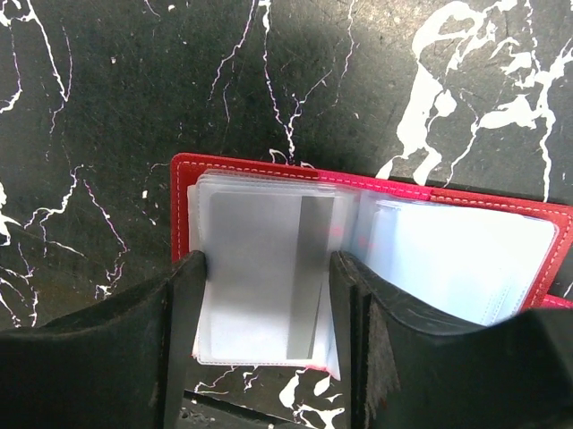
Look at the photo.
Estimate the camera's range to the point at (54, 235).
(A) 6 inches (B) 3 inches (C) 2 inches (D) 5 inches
A

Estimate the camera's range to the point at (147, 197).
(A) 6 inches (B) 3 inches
A

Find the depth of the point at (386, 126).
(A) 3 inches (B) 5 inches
B

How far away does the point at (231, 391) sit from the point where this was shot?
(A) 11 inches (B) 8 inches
B

